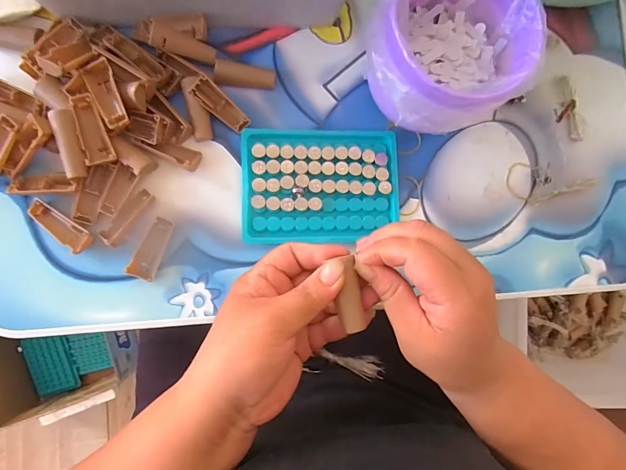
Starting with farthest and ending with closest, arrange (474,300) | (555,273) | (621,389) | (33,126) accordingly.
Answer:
(621,389) → (555,273) → (33,126) → (474,300)

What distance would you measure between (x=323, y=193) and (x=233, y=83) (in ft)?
0.387

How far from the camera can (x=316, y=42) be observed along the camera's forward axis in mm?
316

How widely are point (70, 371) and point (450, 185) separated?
801 mm

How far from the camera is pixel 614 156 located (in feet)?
1.111

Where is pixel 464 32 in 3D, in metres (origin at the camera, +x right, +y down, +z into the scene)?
(0.117, -0.155, 0.273)

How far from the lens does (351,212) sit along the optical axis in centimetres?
30.4

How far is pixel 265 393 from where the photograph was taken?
20.8 cm

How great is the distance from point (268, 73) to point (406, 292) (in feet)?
0.694

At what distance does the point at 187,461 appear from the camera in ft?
0.635

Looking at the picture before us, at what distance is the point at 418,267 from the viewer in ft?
0.662

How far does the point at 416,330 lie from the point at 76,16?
34.3 cm

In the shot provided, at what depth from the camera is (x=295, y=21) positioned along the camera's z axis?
0.311 metres

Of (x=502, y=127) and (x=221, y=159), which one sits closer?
(x=221, y=159)

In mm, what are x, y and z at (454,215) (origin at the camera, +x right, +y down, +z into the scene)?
(126, -18, 316)

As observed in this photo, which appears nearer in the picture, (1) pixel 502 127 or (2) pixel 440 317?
(2) pixel 440 317

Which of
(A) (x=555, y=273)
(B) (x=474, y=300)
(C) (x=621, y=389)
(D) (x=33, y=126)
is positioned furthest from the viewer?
(C) (x=621, y=389)

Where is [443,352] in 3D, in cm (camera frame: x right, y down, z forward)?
(7.8, 7.0, 21.1)

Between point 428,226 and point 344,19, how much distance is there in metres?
0.218

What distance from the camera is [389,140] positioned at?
30.8 cm

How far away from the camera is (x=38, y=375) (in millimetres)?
704

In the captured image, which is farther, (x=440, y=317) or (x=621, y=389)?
(x=621, y=389)

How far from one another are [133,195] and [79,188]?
38mm
